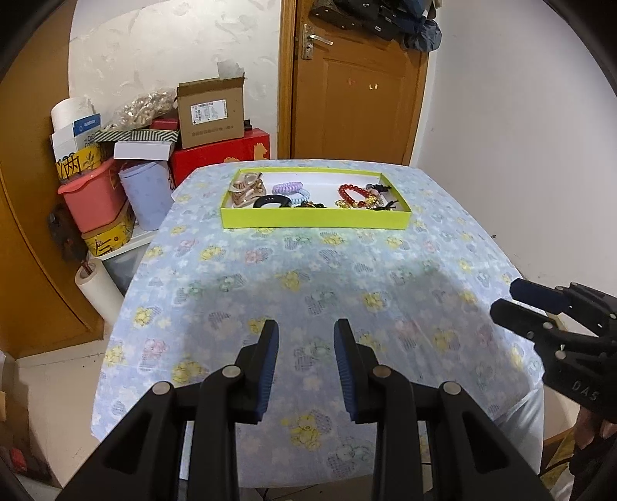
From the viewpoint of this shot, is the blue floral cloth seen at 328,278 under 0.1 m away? No.
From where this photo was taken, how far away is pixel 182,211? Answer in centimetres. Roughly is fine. 36 cm.
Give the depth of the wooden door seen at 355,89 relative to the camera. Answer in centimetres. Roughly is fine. 92 cm.
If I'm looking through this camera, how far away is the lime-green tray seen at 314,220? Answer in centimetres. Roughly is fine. 33 cm.
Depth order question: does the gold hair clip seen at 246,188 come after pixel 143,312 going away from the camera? Yes.
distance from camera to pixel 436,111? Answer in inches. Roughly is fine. 43 in.
